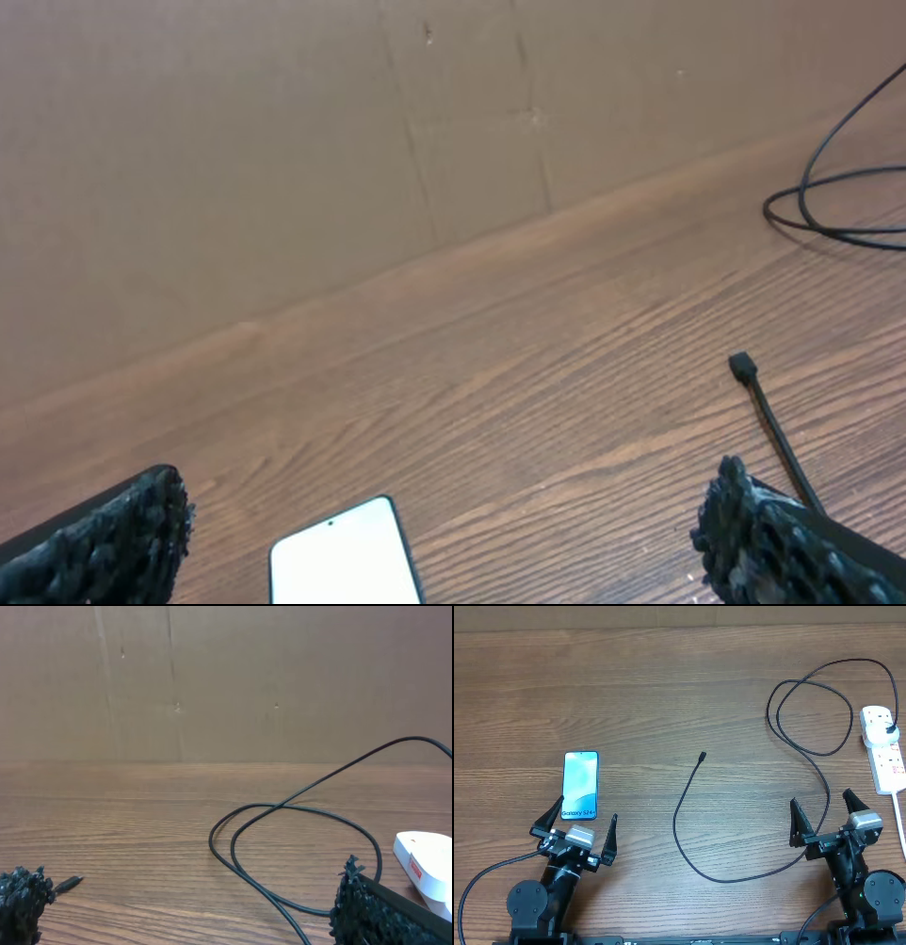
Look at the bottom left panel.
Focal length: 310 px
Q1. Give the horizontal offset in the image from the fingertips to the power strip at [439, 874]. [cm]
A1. right 21.2

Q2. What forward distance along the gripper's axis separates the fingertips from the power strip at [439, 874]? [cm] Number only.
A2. 13.1

